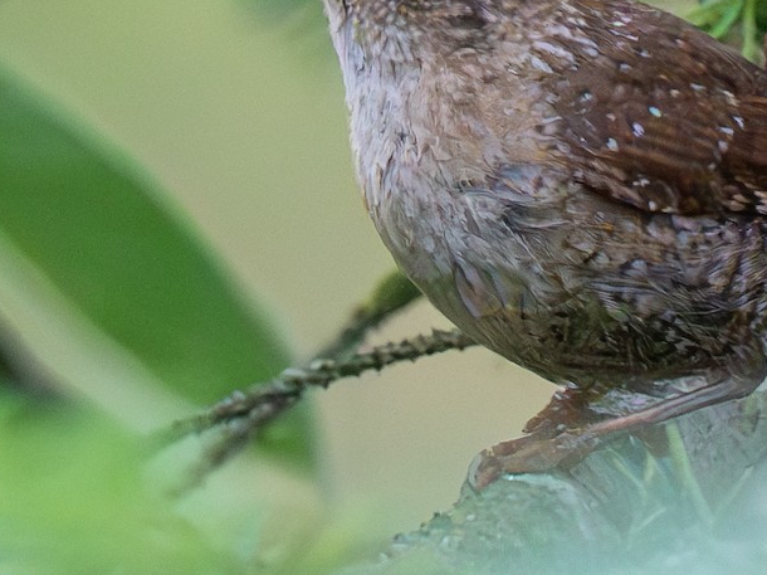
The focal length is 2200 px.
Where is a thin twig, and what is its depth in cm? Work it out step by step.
Location: (311, 379)
Edges: (155, 435), (472, 340)
Size in pixels = √((472 − 155)² + (435 − 340)²) = 331 px
True size ≈ 3.8 cm
Depth = focal length × true size / size in pixels = 2200 × 3.8 / 331 = 25.3 cm
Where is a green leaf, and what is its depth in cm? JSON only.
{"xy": [98, 234], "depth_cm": 33.8}
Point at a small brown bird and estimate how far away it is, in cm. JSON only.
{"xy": [597, 155], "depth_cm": 26.3}
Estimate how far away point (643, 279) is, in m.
0.260
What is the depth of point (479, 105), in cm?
27.0
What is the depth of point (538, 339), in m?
0.260
